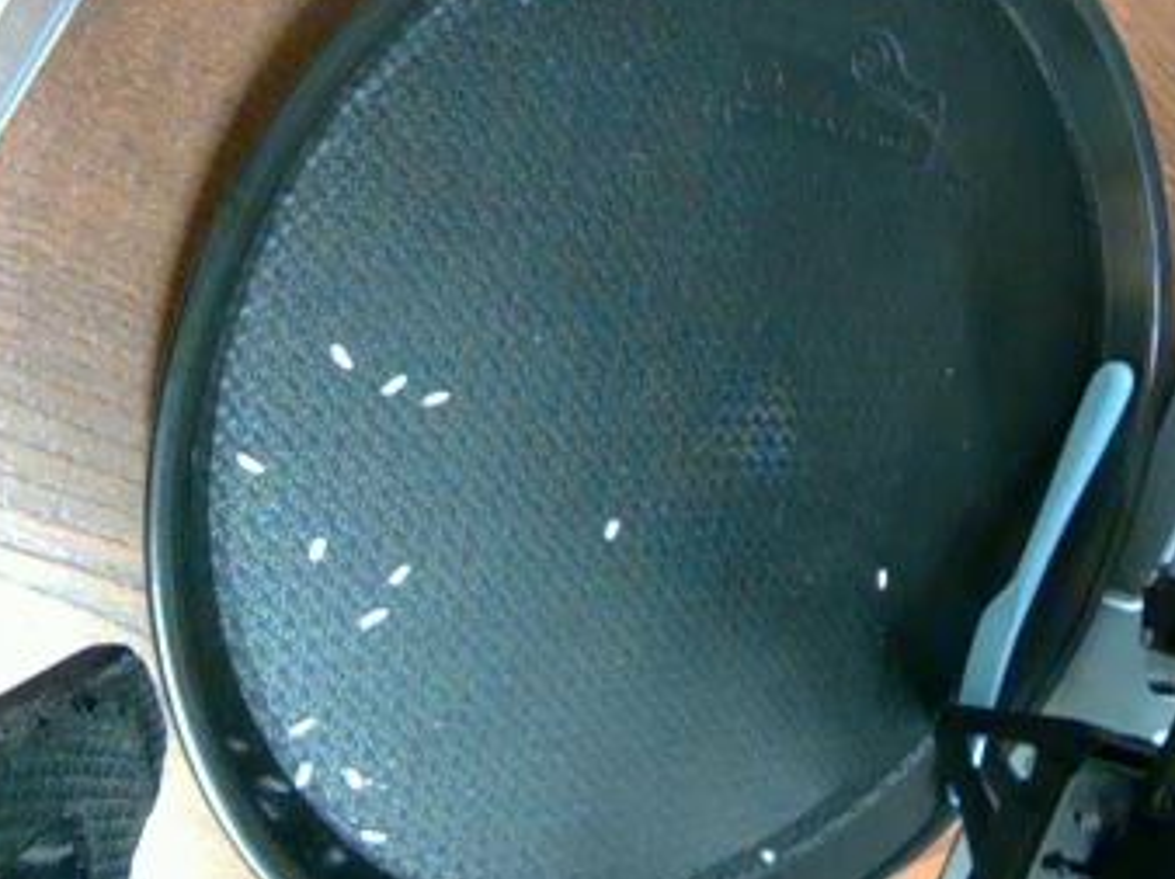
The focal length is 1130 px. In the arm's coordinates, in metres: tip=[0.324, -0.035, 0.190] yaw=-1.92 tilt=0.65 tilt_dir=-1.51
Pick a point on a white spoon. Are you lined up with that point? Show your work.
White spoon: pixel (1075, 460)
Going straight down, the gripper lands at: (192, 299)
Offset right in the image ~ 0.307 m
Offset up in the image ~ -0.097 m
Image right, in the arm's axes = (cos(yaw), sin(yaw)) = (cos(-1.92), sin(-1.92)) = (-0.342, -0.940)
Image up, in the arm's axes = (-sin(yaw), cos(yaw)) = (0.940, -0.342)
Move = offset right * image right + offset up * image up = 0.307 * (-0.342, -0.940) + (-0.097) * (0.940, -0.342) = (-0.196, -0.255) m
Goal = tip + move = (0.324, -0.035) + (-0.196, -0.255) = (0.128, -0.290) m
Length of the move = sqrt((-0.196)**2 + (-0.255)**2) = 0.322 m
Lined up (within 0.02 m)? 0.322 >= 0.02, so no
